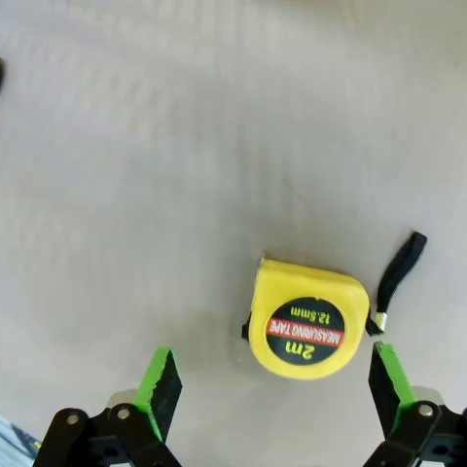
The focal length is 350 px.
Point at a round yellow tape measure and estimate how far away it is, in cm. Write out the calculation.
Position in the image: (308, 311)
Edge pixels: (251, 312), (362, 335)
Apparent size = sqrt((362 - 251)**2 + (335 - 312)**2) = 113 px
Actual size ~ 5.7 cm
Distance = focal length * actual size / apparent size = 350 * 5.7 / 113 = 17.7 cm
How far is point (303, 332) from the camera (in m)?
0.17
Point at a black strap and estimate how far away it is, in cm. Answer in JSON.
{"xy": [411, 252], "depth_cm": 18.0}
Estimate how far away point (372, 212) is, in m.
0.18
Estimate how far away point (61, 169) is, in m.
0.16
